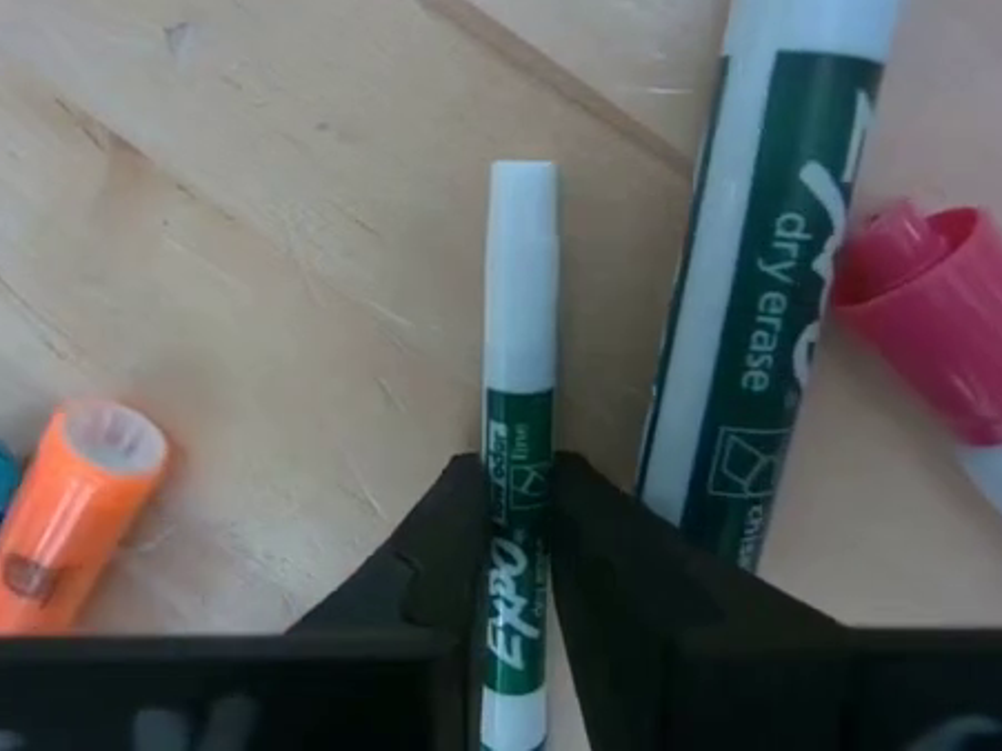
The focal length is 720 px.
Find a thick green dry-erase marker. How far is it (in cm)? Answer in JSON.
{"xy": [767, 241], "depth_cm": 7.5}
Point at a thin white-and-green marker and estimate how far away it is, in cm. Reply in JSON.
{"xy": [516, 285], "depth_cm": 9.1}
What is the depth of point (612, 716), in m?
0.076
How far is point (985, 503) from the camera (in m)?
0.092
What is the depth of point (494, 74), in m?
0.089
